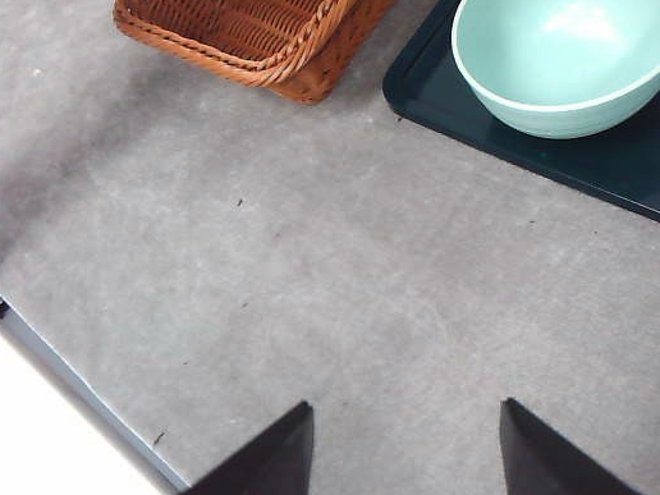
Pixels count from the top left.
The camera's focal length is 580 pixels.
The axial distance from the jaws to the bowl at pixel (573, 53) is 11 in.
Getting the TCP in line with the bowl at pixel (573, 53) takes 4 in to the right and 3 in up.
